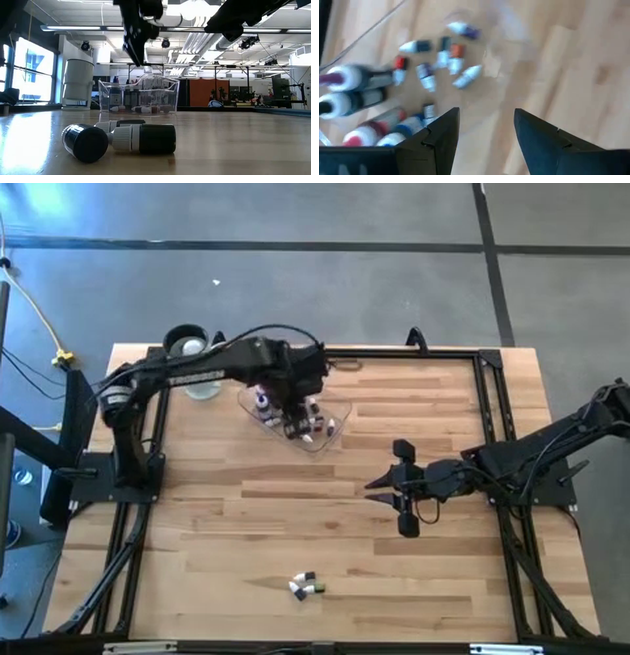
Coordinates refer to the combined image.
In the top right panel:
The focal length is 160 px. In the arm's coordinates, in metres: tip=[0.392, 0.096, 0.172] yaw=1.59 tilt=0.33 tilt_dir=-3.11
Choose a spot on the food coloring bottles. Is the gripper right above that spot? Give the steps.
Food coloring bottles: pixel (423, 73)
Going straight down, the gripper lands at: (482, 98)
Error right in the image ≈ -0.096 m
Error up in the image ≈ 0.043 m
Image right, in the arm's axes = (cos(yaw), sin(yaw)) = (cos(1.59), sin(1.59)) = (-0.019, 1.000)
Image up, in the arm's axes = (-sin(yaw), cos(yaw)) = (-1.000, -0.019)
Move = error right × image right + error up × image up = -0.096 × (-0.019, 1.000) + 0.043 × (-1.000, -0.019) = (-0.041, -0.097) m
Goal = tip + move = (0.392, 0.096) + (-0.041, -0.097) = (0.351, -0.001) m
Length of the move = √((-0.041)² + (-0.097)²) = 0.105 m
Lined up (within 0.02 m)? 0.105 ≥ 0.02, so no
